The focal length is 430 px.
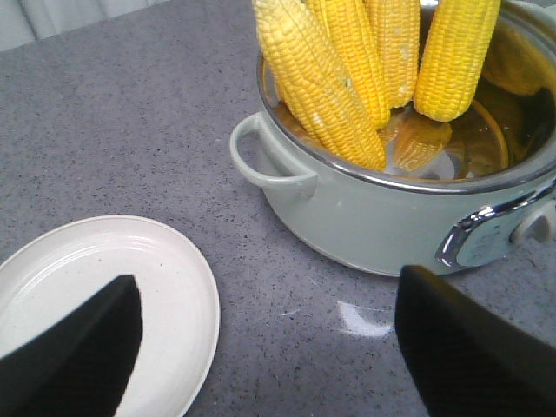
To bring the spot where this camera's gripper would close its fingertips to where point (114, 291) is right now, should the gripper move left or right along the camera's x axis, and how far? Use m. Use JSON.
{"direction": "left", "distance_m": 0.037}

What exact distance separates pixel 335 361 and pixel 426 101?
0.757ft

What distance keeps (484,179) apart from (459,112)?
0.13 m

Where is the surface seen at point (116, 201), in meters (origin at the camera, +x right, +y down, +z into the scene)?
(-0.148, 0.010, 0.424)

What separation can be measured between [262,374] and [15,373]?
0.910ft

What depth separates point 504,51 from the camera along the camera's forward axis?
1.185 feet

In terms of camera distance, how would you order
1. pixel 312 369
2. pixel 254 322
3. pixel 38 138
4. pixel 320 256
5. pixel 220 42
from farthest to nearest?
pixel 220 42
pixel 38 138
pixel 320 256
pixel 254 322
pixel 312 369

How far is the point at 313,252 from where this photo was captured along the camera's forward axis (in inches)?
15.17

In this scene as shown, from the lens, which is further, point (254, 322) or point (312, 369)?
point (254, 322)

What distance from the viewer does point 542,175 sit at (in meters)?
0.27

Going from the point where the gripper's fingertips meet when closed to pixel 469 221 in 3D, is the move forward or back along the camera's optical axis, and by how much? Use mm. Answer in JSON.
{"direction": "forward", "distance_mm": 152}

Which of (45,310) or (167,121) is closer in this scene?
(45,310)

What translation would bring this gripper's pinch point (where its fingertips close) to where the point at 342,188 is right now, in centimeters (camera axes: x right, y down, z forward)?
(4.8, -3.1, 15.8)

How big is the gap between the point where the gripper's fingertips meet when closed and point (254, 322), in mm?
242

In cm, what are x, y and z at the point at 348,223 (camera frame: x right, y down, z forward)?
(5.7, 2.3, 30.1)

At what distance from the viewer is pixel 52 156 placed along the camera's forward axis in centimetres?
46.2

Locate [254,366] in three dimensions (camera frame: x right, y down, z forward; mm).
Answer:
(-11, 134, 330)

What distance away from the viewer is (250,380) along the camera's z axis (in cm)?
32.4

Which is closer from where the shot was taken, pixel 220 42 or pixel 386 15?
pixel 386 15

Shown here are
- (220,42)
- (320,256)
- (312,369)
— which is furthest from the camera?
(220,42)

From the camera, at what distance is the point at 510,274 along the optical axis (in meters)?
0.37

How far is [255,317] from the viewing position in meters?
0.35

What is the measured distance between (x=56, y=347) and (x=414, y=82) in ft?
1.20

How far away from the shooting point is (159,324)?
34.3 cm

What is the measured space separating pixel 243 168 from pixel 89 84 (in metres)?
0.34

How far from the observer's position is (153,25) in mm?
607

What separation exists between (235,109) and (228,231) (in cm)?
16.6
